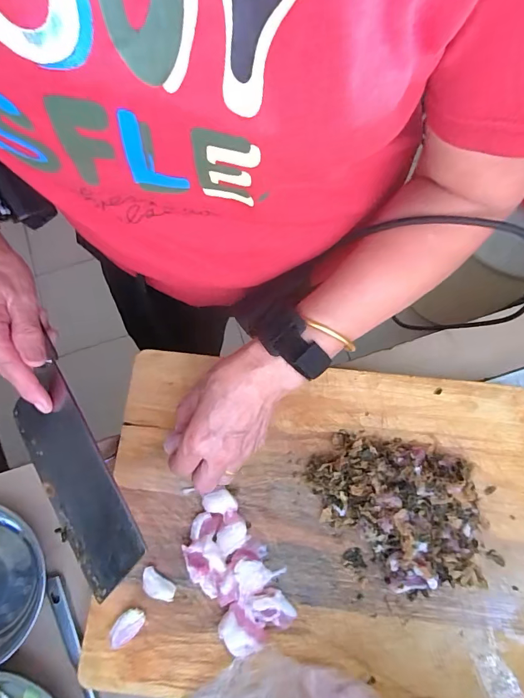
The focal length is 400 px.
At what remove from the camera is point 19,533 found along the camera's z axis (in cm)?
39.6

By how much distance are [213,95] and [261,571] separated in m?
0.35

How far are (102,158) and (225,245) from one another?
0.10 metres

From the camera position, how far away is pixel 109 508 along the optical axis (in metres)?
0.29

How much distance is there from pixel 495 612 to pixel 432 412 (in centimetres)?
18.2

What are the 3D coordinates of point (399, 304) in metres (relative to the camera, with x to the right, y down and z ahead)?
(0.104, -0.033, 0.302)

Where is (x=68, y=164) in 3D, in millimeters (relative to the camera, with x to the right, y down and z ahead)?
(-99, -95, 216)

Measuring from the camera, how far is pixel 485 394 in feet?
1.26

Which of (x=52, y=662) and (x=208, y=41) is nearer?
(x=208, y=41)

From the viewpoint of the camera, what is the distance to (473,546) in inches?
13.69

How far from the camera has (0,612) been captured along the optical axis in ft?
1.24

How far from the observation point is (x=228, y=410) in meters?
0.31

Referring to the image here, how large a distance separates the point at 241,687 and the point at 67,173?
1.302 feet

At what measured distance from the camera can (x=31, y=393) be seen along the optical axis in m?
0.32

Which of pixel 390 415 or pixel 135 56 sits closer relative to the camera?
pixel 135 56

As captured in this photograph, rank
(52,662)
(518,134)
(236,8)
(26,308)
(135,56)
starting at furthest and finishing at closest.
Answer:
1. (52,662)
2. (26,308)
3. (518,134)
4. (135,56)
5. (236,8)

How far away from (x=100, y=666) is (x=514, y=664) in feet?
1.18

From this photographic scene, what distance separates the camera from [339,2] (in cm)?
13.3

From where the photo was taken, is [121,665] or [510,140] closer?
[510,140]

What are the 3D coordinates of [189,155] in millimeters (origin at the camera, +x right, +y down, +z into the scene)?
(-34, -90, 194)

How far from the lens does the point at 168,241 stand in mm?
290

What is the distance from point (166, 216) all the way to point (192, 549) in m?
0.28

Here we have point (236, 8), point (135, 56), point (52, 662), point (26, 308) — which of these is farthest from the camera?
point (52, 662)
